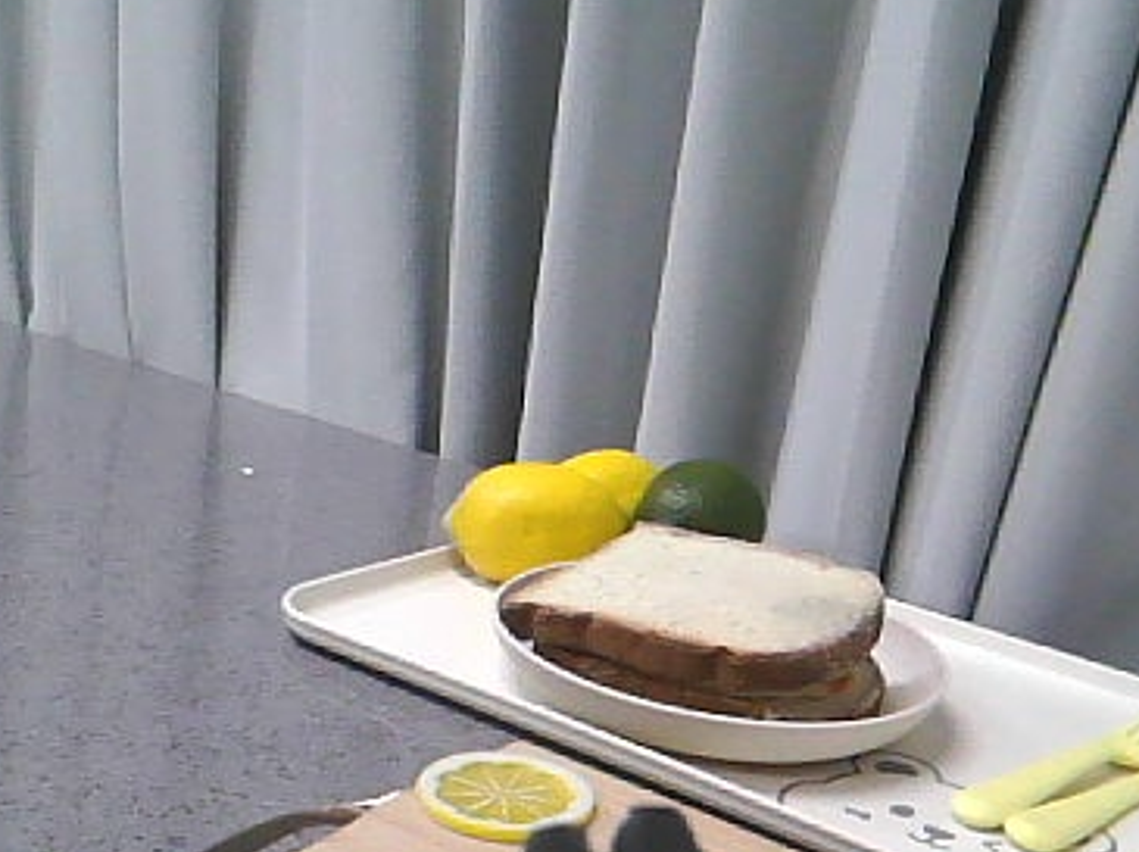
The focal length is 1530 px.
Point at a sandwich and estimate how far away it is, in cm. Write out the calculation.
Pixel: (688, 619)
Edge pixels: (516, 586), (868, 653)
Size in pixels = sqrt((868 - 516)**2 + (653 - 586)**2) = 358 px
True size ~ 14.8 cm
Depth = focal length * true size / size in pixels = 1530 * 14.8 / 358 = 63.3 cm
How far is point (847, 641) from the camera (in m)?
0.595
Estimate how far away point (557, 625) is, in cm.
62.4
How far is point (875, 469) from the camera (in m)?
0.843
